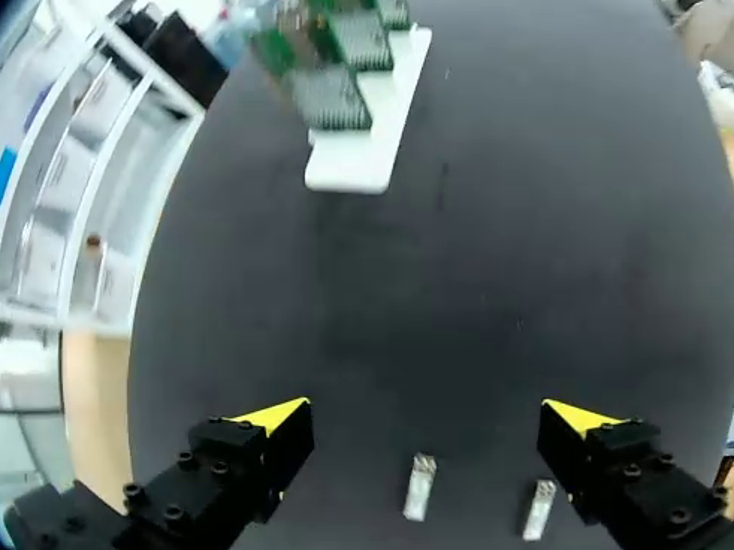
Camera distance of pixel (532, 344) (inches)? It's about 7.8 in away.
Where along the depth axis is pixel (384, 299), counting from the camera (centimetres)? Around 23.8 cm.
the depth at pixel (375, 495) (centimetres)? Approximately 20.5 cm.
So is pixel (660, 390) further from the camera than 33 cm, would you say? No
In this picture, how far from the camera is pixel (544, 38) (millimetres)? I'd estimate 256 mm.
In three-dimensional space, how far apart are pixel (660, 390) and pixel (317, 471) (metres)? 0.290 m or so.
